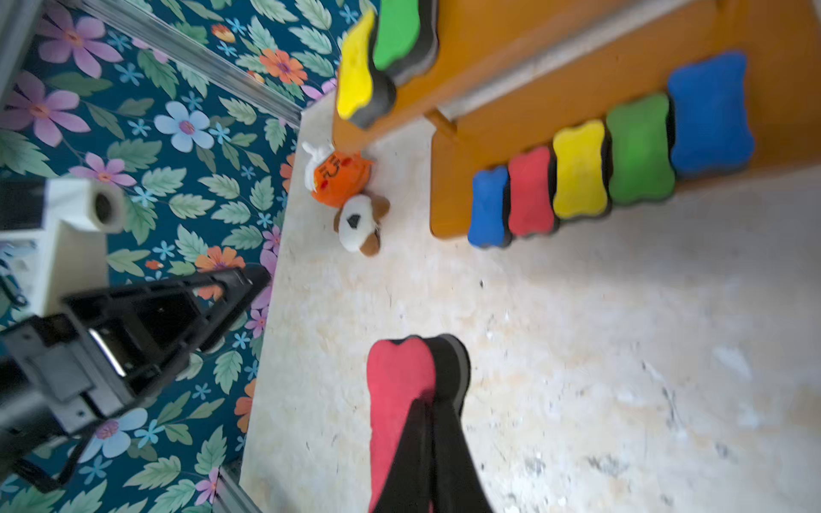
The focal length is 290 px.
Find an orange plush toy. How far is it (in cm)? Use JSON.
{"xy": [340, 175], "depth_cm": 40.9}
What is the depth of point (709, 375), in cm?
17.9
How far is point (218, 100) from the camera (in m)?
0.621
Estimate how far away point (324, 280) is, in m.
0.471
